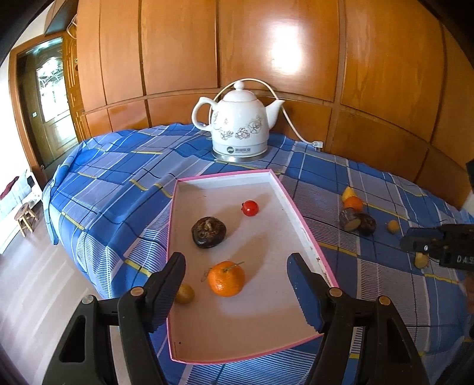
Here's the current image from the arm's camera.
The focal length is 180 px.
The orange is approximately 4.3 cm in width.
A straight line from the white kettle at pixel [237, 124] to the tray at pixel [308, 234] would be 28.5 cm long.
